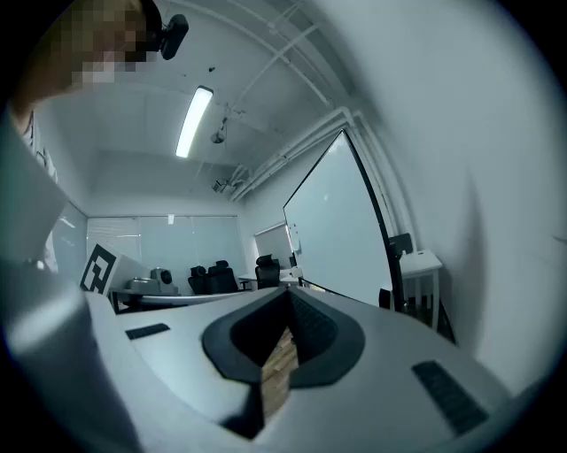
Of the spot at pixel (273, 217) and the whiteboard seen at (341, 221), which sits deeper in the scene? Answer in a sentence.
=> The farther one is the spot at pixel (273, 217).
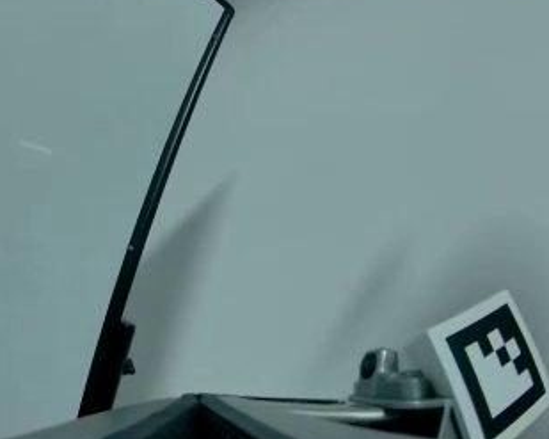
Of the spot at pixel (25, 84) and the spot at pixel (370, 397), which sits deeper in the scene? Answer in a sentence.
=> The farther one is the spot at pixel (25, 84).
